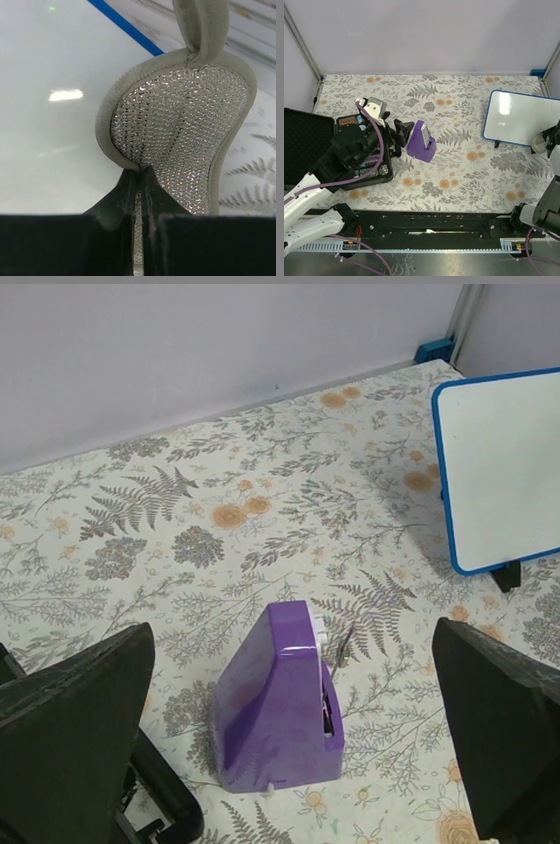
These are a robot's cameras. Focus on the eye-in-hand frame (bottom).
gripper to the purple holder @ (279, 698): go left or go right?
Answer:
left
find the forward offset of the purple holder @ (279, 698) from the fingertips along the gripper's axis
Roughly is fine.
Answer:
around 2 inches
